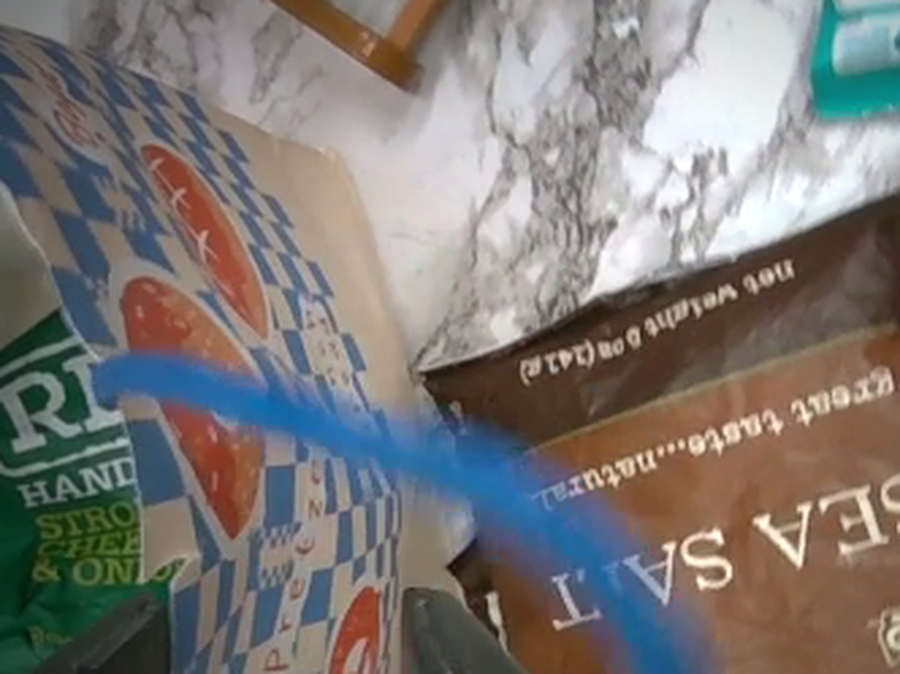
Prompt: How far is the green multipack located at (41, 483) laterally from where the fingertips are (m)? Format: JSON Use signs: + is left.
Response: {"left_m": 0.109}

